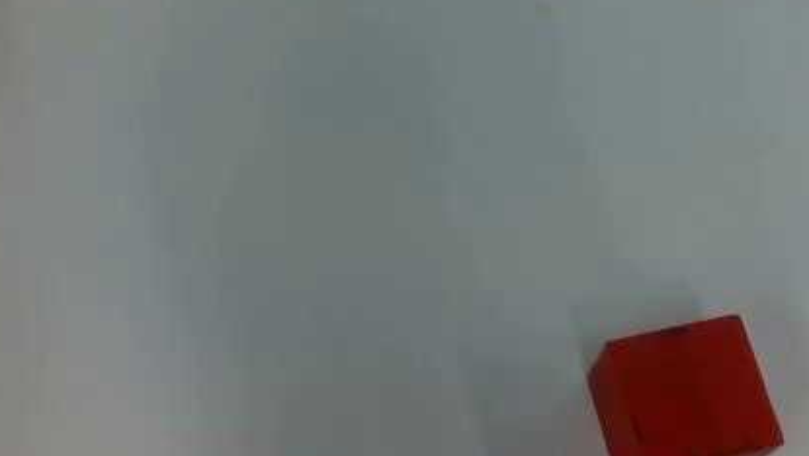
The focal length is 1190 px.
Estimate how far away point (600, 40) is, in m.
0.526
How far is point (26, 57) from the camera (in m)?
0.527
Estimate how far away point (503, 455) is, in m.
0.456
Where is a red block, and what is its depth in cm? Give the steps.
Location: (686, 411)
Opposite edges: (601, 424), (762, 384)
Size in the image = sqrt((762 - 601)^2 + (424 - 384)^2) = 166 px
Actual size ≈ 6.2 cm
Distance from the camera = focal length * actual size / size in the image = 1190 * 6.2 / 166 = 44.4 cm
